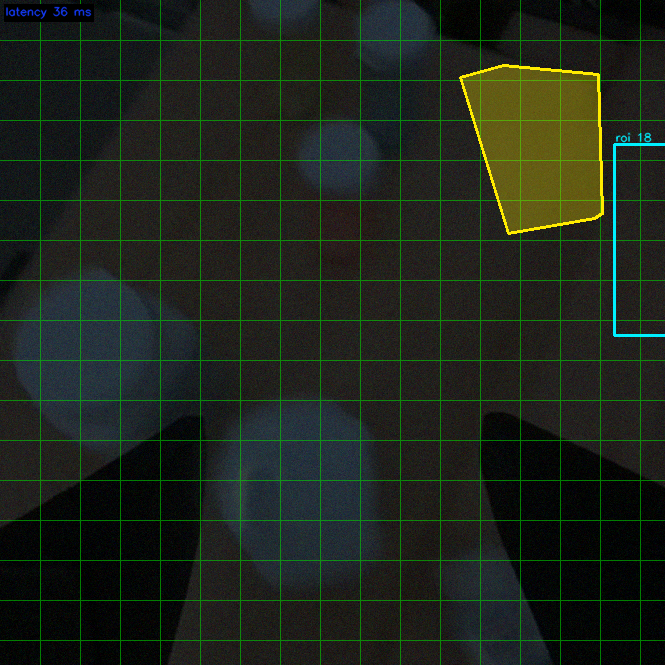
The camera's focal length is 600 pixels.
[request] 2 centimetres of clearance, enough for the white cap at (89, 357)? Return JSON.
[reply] {"result": false}
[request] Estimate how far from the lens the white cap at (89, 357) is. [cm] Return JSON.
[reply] {"result_cm": 15.5}
